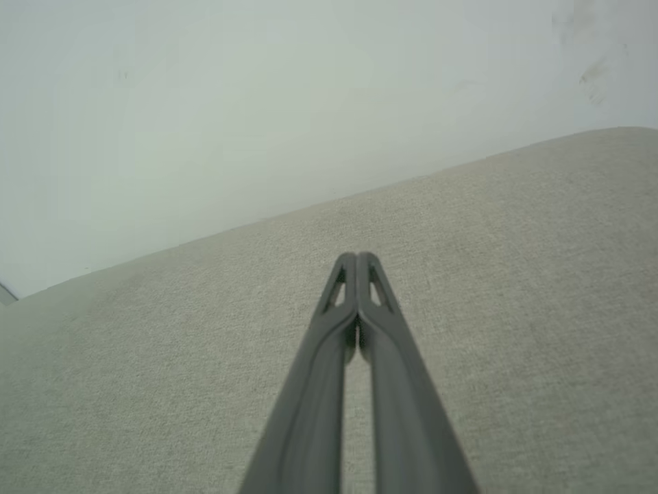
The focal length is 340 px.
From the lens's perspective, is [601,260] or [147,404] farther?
[147,404]

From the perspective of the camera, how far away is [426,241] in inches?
11.88

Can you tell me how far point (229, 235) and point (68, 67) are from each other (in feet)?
1.437

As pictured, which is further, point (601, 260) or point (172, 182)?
point (172, 182)

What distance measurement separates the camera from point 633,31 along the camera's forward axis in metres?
0.470

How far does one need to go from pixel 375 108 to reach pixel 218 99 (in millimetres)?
273

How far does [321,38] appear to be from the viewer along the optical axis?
0.526 metres

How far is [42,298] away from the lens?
0.560m

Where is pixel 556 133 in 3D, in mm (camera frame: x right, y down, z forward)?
(404, -202, 562)

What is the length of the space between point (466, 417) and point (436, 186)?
0.914 feet

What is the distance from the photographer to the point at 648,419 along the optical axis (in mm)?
143

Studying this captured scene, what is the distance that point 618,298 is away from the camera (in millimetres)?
193

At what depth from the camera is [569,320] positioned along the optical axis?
0.636 feet

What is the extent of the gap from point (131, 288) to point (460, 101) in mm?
575

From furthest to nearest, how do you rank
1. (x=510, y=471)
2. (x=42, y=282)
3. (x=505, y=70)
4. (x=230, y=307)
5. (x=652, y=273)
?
(x=42, y=282)
(x=505, y=70)
(x=230, y=307)
(x=652, y=273)
(x=510, y=471)

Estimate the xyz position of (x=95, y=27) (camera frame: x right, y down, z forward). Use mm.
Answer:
(-380, -358, 550)

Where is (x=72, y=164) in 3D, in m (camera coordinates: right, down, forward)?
(-0.508, -0.164, 0.685)

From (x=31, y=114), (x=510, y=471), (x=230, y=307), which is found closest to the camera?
(x=510, y=471)

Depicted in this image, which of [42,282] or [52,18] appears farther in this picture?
[42,282]

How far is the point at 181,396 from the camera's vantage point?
0.833 ft

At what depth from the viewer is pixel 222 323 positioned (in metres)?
0.308

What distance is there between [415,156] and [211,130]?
375 mm

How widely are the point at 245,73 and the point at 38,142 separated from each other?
1.458 feet
